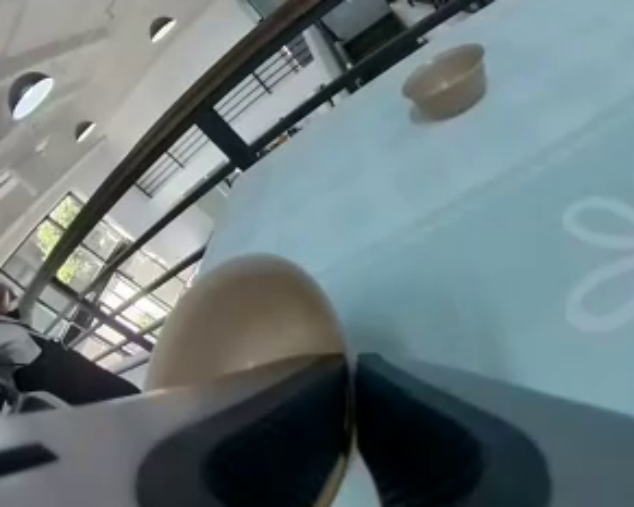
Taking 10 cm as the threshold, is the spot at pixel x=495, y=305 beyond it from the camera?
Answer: Yep
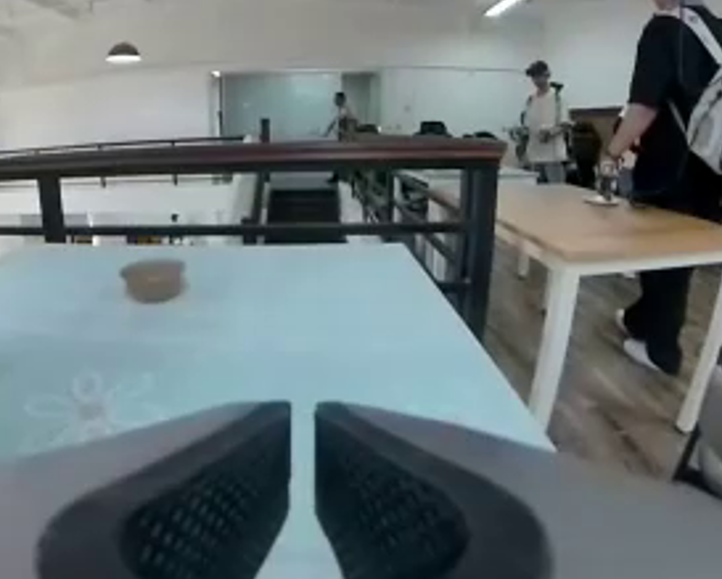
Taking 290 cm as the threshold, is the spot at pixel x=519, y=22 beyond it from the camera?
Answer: Yep
